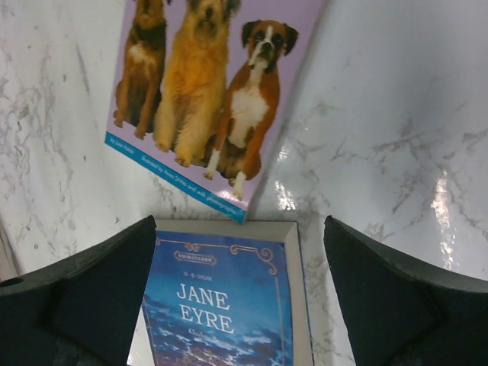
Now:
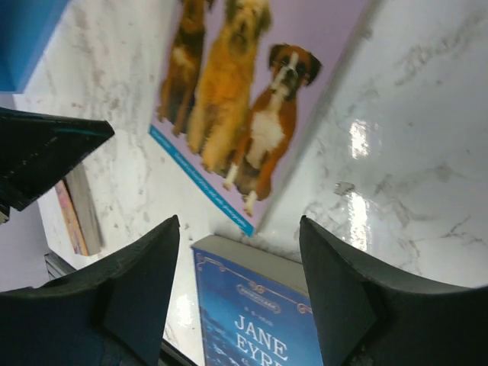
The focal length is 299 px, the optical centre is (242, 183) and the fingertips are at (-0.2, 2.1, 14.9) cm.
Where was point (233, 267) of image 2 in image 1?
[168, 236]
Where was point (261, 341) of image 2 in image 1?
[204, 301]
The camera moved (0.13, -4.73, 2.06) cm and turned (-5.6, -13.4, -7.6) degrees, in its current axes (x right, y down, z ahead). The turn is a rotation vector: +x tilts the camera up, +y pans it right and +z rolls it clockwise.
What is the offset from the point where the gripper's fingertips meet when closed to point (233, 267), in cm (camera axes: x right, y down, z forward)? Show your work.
In image 1: (168, 236)
Lens distortion: small
Corrected for the turn = (168, 236) rotated by (5.6, 13.4, 7.6) degrees = (236, 200)
Shift in y = 200 − 267 = -67 px
Pixels from centre = 200 − 183 = 17 px
Depth = (focal length × move down − pixels from centre × move ahead) / shift = (299 × (-4.73) − 17 × 2.06) / (-67) = (-1414.27 − 35.02) / (-67) = -1449.29 / (-67) = 21.6 cm
Right of the camera = (x − centre x) × depth / focal length = (233 − 242) × 21.6 / 299 = -0.7 cm
Down from the camera = (y − centre y) × depth / focal length = (267 − 183) × 21.6 / 299 = 6.1 cm
Offset = (right, down, depth) − fingertips = (-0.7, 6.1, 21.6) − (-0.2, 2.1, 14.9) = (-0.5, 4.0, 6.7) cm
Is that point where the fingertips would close? no
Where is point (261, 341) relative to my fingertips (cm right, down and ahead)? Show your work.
In image 1: (204, 301)
Lens distortion: small
Corrected for the turn = (204, 301) rotated by (5.6, 13.4, 7.6) degrees = (261, 266)
Shift in y = 266 − 341 = -75 px
Pixels from centre = 266 − 183 = 83 px
Depth = (focal length × move down − pixels from centre × move ahead) / shift = (299 × (-4.73) − 83 × 2.06) / (-75) = (-1414.27 − 170.98) / (-75) = -1585.25 / (-75) = 21.1 cm
Right of the camera ≈ 1.4 cm
Down from the camera ≈ 11.3 cm
Offset = (right, down, depth) − fingertips = (1.4, 11.3, 21.1) − (-0.2, 2.1, 14.9) = (1.6, 9.2, 6.2) cm
Is that point where the fingertips would close? no
